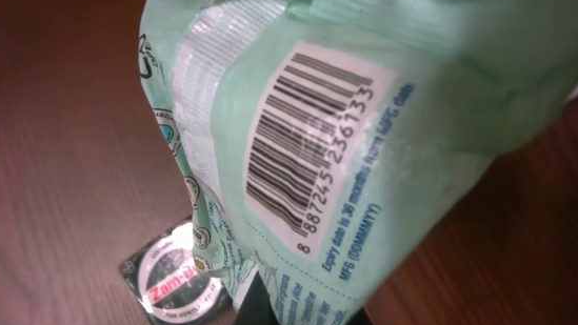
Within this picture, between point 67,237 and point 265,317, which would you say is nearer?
point 265,317

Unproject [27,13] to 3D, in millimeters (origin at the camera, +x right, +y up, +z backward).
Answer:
(-219, 125, -287)

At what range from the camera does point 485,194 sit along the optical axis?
0.24 metres

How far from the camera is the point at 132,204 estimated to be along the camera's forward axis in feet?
0.83

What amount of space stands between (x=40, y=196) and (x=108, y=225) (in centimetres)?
6.1

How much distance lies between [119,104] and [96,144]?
36 mm

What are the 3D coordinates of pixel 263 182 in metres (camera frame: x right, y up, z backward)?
(-0.005, -0.004, -0.065)

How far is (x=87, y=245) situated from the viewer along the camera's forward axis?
0.25m

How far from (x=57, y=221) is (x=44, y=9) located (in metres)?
0.18

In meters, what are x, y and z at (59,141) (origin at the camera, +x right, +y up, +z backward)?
(-0.180, 0.016, -0.266)

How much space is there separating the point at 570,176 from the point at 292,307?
10.16 inches

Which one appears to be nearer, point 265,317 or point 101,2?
point 265,317

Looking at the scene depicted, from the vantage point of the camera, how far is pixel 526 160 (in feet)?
0.78

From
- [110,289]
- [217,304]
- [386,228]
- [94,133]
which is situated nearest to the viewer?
[386,228]

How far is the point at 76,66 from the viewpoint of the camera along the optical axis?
0.905ft

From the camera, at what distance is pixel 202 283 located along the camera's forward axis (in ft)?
0.71

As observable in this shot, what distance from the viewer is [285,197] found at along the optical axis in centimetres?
6.2

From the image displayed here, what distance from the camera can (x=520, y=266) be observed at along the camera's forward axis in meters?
0.23

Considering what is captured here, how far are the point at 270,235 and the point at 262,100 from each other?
0.085 feet

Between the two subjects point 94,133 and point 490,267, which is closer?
point 490,267

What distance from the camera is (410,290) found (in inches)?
8.99

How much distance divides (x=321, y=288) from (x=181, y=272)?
18.0cm

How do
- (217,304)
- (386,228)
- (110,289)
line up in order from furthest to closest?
1. (110,289)
2. (217,304)
3. (386,228)
